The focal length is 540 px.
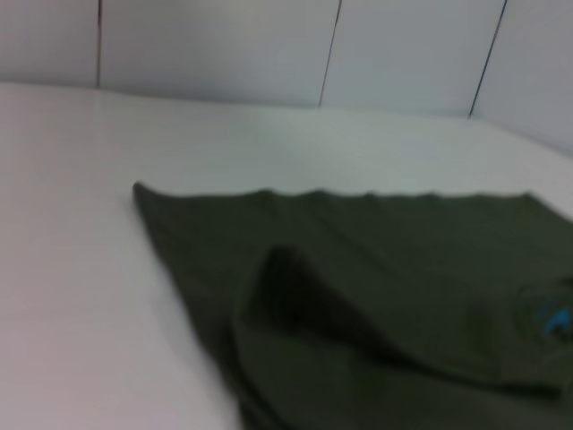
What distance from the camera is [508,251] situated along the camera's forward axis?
0.54 metres

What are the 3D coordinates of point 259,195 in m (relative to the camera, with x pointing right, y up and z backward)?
(-0.023, 0.024, -0.566)

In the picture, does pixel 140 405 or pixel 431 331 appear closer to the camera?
pixel 140 405

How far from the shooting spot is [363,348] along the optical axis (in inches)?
13.76

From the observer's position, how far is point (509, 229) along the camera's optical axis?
0.60 m

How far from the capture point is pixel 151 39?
851mm

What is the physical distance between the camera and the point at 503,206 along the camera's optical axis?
0.67 metres

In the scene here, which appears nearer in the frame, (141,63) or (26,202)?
(26,202)

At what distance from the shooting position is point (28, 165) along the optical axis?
54.3 cm

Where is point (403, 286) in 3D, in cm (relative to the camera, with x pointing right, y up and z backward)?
(9.9, -5.5, -44.0)

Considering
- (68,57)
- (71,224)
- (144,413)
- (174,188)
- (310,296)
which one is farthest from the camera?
(68,57)

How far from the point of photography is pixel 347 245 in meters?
0.49

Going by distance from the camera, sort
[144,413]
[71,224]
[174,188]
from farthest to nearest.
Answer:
[174,188], [71,224], [144,413]

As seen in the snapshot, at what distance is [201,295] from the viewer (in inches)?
14.86

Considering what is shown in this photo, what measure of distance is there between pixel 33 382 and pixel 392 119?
0.86 meters

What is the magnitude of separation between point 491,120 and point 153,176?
2.755 ft

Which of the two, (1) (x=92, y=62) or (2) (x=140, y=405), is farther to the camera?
(1) (x=92, y=62)

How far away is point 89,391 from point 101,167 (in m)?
0.33

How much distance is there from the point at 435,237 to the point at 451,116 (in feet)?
2.29

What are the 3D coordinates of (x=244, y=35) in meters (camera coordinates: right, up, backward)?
(-0.060, 0.303, -0.907)

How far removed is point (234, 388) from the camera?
11.72 inches

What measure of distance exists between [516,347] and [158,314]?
9.74 inches

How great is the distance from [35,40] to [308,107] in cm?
46.3
